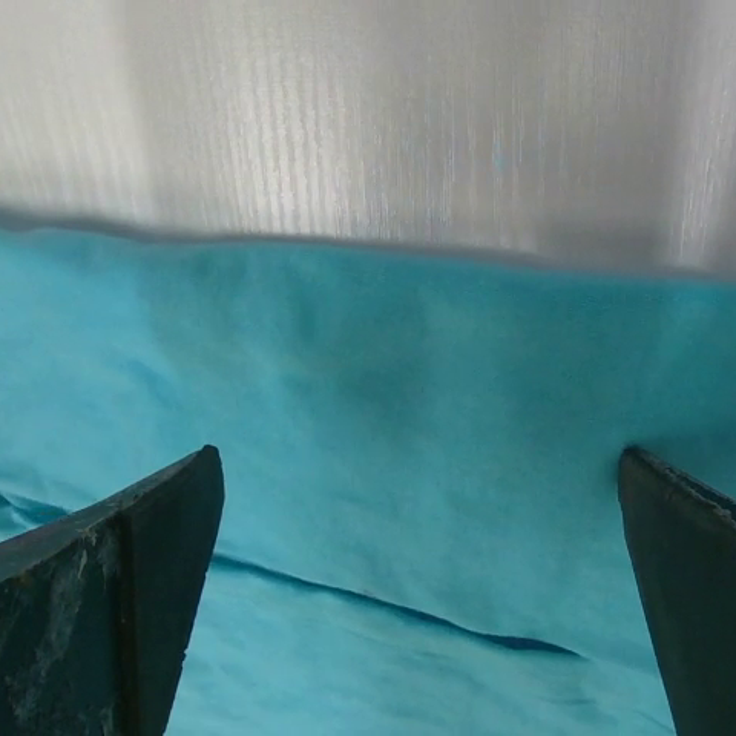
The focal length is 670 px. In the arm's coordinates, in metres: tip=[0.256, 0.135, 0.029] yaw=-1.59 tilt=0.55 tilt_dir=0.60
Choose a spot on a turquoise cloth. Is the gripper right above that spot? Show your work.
Turquoise cloth: pixel (420, 394)
Going straight down, the gripper lands at: (442, 430)
Gap right in the picture ≈ -0.006 m
Gap up in the picture ≈ 0.009 m
Picture right, in the arm's axes = (cos(yaw), sin(yaw)) = (cos(-1.59), sin(-1.59)) = (-0.019, -1.000)
Picture up, in the arm's axes = (-sin(yaw), cos(yaw)) = (1.000, -0.019)
Move = gap right × picture right + gap up × picture up = -0.006 × (-0.019, -1.000) + 0.009 × (1.000, -0.019) = (0.009, 0.006) m
Target = tip + move = (0.256, 0.135) + (0.009, 0.006) = (0.265, 0.141) m
Distance to move = √(0.009² + 0.006²) = 0.011 m
Lined up (within 0.02 m)? 0.011 < 0.02, so yes
